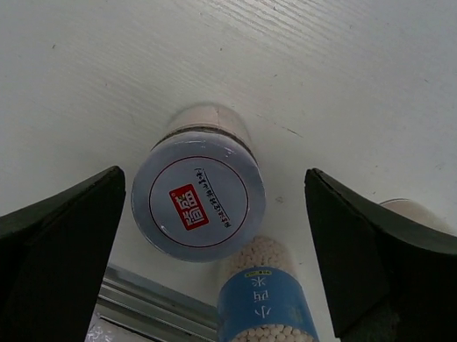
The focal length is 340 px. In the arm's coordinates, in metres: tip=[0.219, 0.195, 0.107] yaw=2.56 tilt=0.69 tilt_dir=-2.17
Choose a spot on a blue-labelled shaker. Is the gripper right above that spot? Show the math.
Blue-labelled shaker: pixel (259, 298)
Going straight down, the gripper lands at: (214, 174)
Error right in the image ≈ 0.025 m
Error up in the image ≈ -0.083 m
Image right, in the arm's axes = (cos(yaw), sin(yaw)) = (cos(2.56), sin(2.56)) = (-0.836, 0.549)
Image up, in the arm's axes = (-sin(yaw), cos(yaw)) = (-0.549, -0.836)
Move = error right · image right + error up · image up = 0.025 · (-0.836, 0.549) + (-0.083) · (-0.549, -0.836) = (0.025, 0.083) m
New position = tip + move = (0.219, 0.195) + (0.025, 0.083) = (0.244, 0.278) m
Length of the move = √(0.025² + 0.083²) = 0.087 m
Lined up (within 0.02 m)? 0.087 ≥ 0.02, so no
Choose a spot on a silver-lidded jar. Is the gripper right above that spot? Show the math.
Silver-lidded jar: pixel (198, 202)
Going straight down, the gripper lands at: (214, 174)
Error right in the image ≈ -0.007 m
Error up in the image ≈ -0.013 m
Image right, in the arm's axes = (cos(yaw), sin(yaw)) = (cos(2.56), sin(2.56)) = (-0.836, 0.549)
Image up, in the arm's axes = (-sin(yaw), cos(yaw)) = (-0.549, -0.836)
Move = error right · image right + error up · image up = -0.007 · (-0.836, 0.549) + (-0.013) · (-0.549, -0.836) = (0.013, 0.007) m
New position = tip + move = (0.219, 0.195) + (0.013, 0.007) = (0.232, 0.202) m
Length of the move = √(0.013² + 0.007²) = 0.015 m
Lined up (within 0.02 m)? 0.015 < 0.02, so yes
